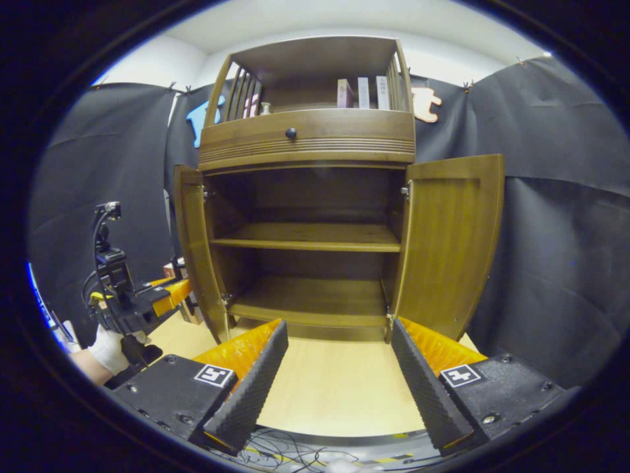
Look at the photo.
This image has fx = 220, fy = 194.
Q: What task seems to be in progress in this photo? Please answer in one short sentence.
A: Grippers appear to be in use for opening or closing the doors of a cabinet.
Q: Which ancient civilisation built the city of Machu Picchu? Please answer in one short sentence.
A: Machu Picchu was built by the Inca civilisation.
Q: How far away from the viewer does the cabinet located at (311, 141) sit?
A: The cabinet located at (311, 141) sits 42.3 centimetres from the camera.
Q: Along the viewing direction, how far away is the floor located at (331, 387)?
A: The picture puts the floor located at (331, 387) at a depth of 40.0 centimetres.
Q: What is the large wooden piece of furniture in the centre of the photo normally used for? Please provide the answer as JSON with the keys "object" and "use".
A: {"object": "wooden cabinet", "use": "storing and displaying household items"}
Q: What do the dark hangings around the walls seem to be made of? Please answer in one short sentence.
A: The dark hangings seem to be made of fabric.
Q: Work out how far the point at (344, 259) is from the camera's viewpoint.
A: The point at (344, 259) lies at roughly 86.4 centimetres from the camera.
